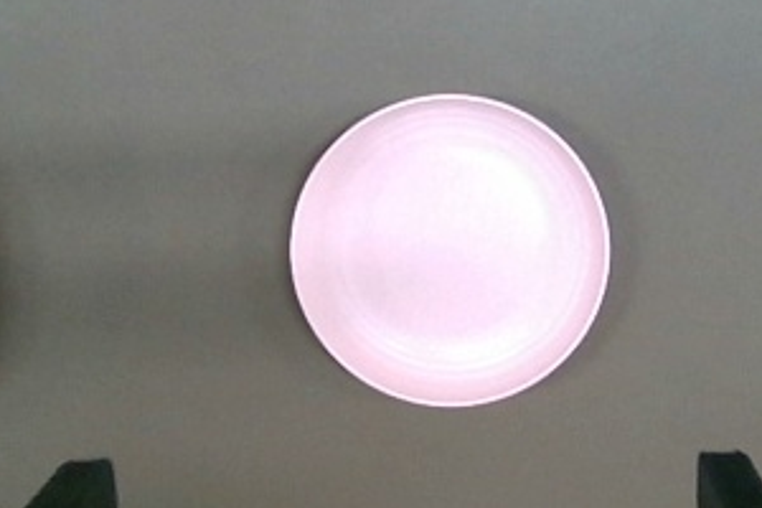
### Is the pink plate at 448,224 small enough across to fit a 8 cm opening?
No.

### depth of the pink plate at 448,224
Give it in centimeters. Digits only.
62.2

